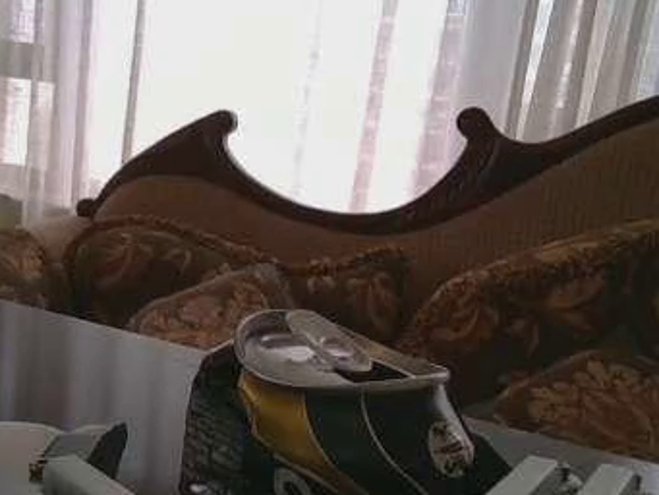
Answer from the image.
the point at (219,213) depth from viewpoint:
1.65 m
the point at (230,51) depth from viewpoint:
2.26 m
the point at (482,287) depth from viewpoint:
1.35 m
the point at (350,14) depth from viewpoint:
2.16 m
